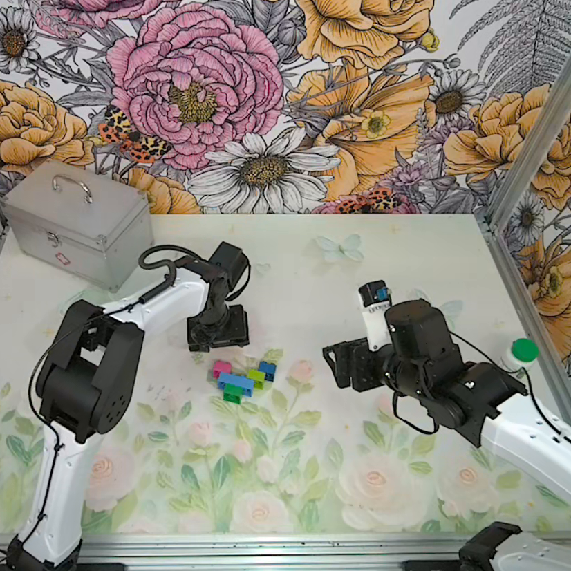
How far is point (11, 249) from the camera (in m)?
1.17
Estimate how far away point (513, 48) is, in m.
0.96
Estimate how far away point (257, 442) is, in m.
0.90
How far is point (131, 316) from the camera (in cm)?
60.6
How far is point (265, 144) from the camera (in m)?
1.12
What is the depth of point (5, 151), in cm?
112.6
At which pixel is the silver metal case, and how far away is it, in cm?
(88, 223), 102.4 cm
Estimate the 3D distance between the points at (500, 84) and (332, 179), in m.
0.37
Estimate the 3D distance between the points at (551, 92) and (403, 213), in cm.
38.3
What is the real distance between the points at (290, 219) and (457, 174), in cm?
38.8
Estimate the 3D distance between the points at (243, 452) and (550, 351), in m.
0.67
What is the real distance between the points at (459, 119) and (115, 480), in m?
0.95
